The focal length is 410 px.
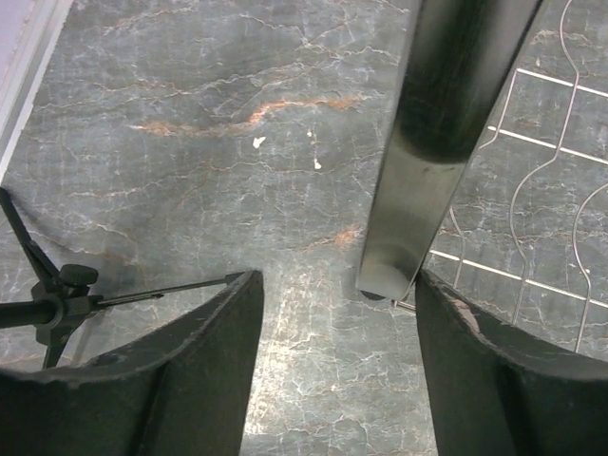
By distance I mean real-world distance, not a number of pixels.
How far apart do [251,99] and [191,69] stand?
5.4 centimetres

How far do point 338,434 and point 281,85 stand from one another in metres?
0.253

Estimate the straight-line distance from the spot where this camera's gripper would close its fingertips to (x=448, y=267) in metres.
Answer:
0.157

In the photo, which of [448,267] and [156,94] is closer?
[448,267]

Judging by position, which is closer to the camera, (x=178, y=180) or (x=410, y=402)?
(x=410, y=402)

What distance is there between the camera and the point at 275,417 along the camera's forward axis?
0.284 m

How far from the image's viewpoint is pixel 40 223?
32.8 centimetres

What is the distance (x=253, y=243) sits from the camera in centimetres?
30.1

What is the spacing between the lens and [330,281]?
290mm

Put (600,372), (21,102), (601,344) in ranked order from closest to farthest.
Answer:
(600,372), (601,344), (21,102)

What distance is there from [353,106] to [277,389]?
8.23 inches

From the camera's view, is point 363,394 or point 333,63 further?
point 333,63

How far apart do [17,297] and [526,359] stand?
1.173 ft

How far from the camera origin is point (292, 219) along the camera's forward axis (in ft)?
0.981

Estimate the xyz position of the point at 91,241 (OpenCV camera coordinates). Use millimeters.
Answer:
(-157, 10, 320)

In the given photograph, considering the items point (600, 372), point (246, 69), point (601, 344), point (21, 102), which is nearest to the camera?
point (600, 372)

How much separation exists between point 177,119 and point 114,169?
2.39 inches

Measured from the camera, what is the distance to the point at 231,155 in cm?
31.2

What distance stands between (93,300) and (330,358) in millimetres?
160

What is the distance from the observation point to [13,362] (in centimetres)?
31.7

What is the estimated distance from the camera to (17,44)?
1.183ft

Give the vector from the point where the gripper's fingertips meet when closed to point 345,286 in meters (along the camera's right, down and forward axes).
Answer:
(0.017, 0.022, 0.139)

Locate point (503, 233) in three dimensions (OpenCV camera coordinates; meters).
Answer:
(0.139, 0.004, 0.275)

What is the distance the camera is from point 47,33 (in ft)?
1.147

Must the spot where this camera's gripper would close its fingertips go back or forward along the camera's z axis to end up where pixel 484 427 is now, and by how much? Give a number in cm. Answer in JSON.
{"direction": "back", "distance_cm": 7.6}

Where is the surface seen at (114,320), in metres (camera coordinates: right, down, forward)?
(-0.136, 0.067, 0.310)

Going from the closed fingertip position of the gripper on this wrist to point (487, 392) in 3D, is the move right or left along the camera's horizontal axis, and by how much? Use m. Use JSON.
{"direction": "right", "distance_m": 0.021}
